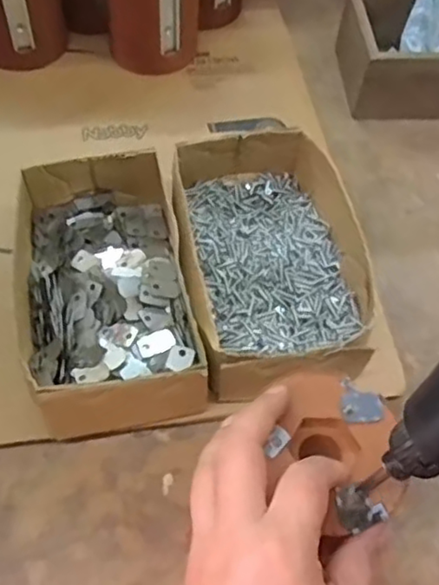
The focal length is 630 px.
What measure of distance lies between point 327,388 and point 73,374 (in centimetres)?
15.1

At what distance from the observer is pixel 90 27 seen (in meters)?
0.596

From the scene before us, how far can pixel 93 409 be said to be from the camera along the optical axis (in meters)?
0.342

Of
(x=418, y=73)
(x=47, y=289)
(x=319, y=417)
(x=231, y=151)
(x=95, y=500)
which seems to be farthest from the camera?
(x=418, y=73)

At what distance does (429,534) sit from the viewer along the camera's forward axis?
1.204ft

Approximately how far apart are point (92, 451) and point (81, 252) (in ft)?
0.437

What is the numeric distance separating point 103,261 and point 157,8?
0.225 meters

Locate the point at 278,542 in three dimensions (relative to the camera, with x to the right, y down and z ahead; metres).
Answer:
(0.021, 0.092, 0.231)

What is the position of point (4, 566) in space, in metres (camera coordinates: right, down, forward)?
(-0.120, 0.153, 0.346)

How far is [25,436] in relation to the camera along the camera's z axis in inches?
15.09

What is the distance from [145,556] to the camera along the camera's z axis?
35.5 cm

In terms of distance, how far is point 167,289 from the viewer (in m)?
0.412

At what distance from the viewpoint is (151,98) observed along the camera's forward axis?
0.553 meters

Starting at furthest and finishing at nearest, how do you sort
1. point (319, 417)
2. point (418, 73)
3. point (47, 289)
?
point (418, 73)
point (47, 289)
point (319, 417)

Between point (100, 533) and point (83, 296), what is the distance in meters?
0.145

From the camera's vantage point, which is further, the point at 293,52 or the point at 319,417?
the point at 293,52

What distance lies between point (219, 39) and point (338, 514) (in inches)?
18.44

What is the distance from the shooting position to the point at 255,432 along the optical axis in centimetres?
26.9

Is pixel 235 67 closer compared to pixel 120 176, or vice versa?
pixel 120 176

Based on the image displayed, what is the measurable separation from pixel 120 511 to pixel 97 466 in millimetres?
31

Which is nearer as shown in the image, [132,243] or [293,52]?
[132,243]

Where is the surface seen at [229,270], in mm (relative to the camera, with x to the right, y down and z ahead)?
(6, -14, 421)

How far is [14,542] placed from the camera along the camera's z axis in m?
0.353
